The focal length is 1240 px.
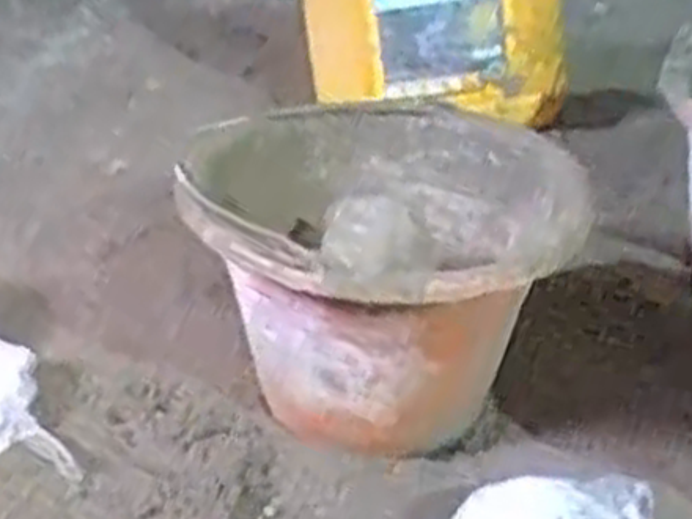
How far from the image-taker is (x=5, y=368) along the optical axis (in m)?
0.845

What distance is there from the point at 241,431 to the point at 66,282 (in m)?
0.245

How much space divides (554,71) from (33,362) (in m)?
0.564

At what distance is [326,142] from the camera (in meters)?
0.879

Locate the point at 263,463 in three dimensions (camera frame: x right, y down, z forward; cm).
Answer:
(-5.2, 12.8, 77.9)

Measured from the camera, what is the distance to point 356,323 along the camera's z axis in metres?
0.722

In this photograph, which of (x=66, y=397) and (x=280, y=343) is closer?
(x=280, y=343)

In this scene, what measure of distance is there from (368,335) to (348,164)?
9.06 inches

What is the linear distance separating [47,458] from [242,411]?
130 mm

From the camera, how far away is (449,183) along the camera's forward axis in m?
0.896

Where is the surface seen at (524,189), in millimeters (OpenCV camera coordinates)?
(124, -49, 858)

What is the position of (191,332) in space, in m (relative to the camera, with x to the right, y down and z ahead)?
(-0.124, 0.058, 0.993)

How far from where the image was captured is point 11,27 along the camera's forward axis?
1.398 meters

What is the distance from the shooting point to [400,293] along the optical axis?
0.691m

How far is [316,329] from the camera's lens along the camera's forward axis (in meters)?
0.742

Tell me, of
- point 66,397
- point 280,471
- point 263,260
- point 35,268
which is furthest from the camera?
point 35,268

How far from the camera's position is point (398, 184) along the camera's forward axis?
91.8cm

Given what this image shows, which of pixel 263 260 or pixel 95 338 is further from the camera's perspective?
pixel 95 338

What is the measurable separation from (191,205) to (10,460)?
0.203 m

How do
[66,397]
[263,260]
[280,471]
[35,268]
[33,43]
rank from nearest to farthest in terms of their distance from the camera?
[263,260]
[280,471]
[66,397]
[35,268]
[33,43]

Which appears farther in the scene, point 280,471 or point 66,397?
point 66,397

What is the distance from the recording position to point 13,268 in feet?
3.292

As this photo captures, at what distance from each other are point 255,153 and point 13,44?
1.804 ft
